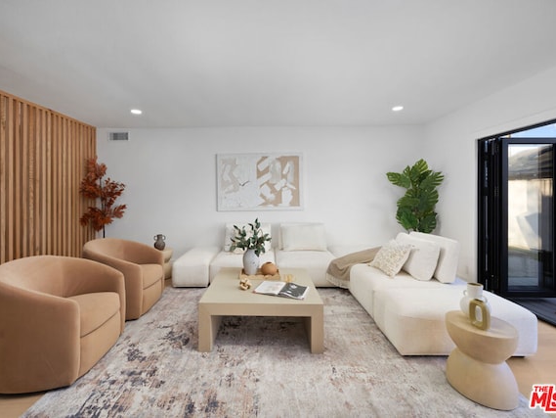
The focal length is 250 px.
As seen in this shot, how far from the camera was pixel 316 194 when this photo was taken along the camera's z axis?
440cm

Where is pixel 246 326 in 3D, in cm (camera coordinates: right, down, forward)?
(-31, 114, 239)

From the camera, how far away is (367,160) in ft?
14.5

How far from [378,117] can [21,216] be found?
16.8ft

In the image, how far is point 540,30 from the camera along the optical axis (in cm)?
196

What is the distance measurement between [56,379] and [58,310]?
448 millimetres

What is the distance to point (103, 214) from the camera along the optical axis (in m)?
3.95

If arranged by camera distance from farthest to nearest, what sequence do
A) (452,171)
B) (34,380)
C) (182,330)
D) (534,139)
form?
(452,171), (534,139), (182,330), (34,380)

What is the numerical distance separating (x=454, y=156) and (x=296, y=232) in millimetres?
2549

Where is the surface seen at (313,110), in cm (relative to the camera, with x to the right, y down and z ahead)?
(48, -140, 353)

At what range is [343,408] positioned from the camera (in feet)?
4.88

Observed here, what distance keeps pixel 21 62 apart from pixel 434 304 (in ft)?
13.4

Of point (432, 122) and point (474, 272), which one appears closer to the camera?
point (474, 272)

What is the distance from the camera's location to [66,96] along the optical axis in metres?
2.84

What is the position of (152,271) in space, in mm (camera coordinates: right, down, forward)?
(-1456, 722, 2769)

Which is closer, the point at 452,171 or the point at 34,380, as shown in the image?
the point at 34,380

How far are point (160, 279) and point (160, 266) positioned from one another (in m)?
0.15

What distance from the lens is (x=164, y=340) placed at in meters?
2.10

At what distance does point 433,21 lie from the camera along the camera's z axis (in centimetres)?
179

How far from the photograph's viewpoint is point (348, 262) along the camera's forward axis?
11.0ft

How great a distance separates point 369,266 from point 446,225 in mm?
1752

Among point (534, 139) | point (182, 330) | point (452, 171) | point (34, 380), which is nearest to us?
point (34, 380)
